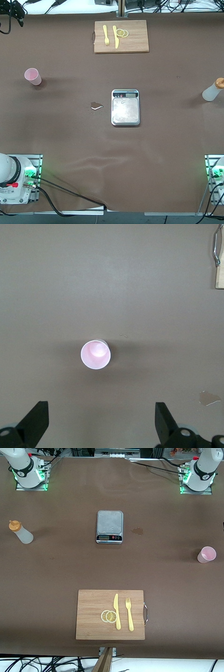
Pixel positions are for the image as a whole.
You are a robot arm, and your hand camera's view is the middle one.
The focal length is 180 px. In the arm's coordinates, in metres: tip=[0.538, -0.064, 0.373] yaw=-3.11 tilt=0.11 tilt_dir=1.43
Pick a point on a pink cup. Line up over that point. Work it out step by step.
Pink cup: at (96, 354)
Where the gripper would land: (113, 333)
Gap right in the picture ≈ -0.051 m
Gap up in the picture ≈ -0.061 m
Picture right, in the arm's axes = (cos(yaw), sin(yaw)) = (cos(-3.11), sin(-3.11)) = (-1.000, -0.032)
Picture up, in the arm's axes = (-sin(yaw), cos(yaw)) = (0.032, -1.000)
Move = gap right * picture right + gap up * picture up = -0.051 * (-1.000, -0.032) + (-0.061) * (0.032, -1.000) = (0.049, 0.063) m
Goal = tip + move = (0.538, -0.064) + (0.049, 0.063) = (0.587, -0.001) m
Length of the move = sqrt(0.049^2 + 0.063^2) = 0.080 m
Lined up already (within 0.02 m)? 0.080 >= 0.02, so no
